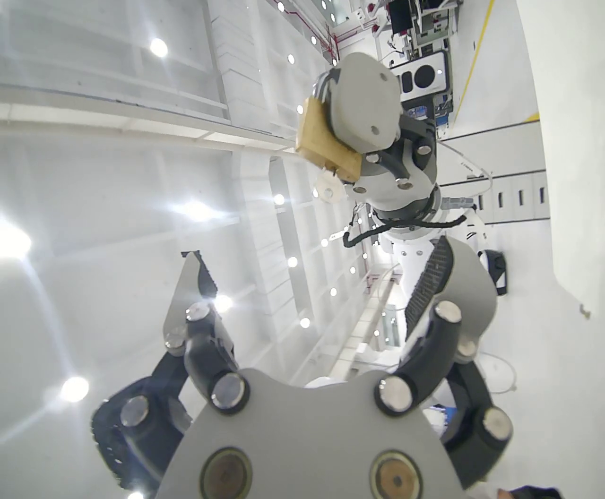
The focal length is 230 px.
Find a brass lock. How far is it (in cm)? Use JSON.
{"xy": [326, 142], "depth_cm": 14.6}
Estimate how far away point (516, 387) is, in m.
2.278
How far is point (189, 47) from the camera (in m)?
3.723
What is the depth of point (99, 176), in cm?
260.2
